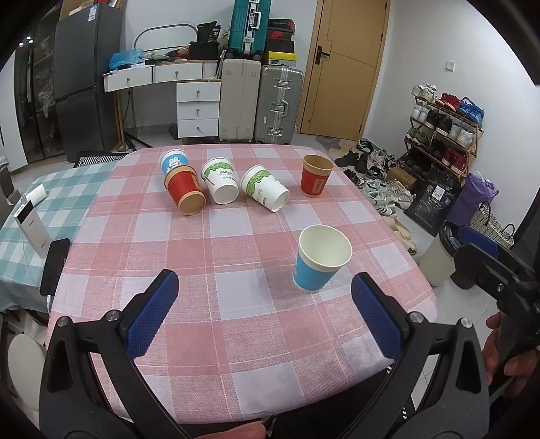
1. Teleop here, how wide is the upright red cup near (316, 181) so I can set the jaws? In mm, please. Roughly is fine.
62 mm.
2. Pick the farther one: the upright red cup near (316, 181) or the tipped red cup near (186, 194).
The upright red cup.
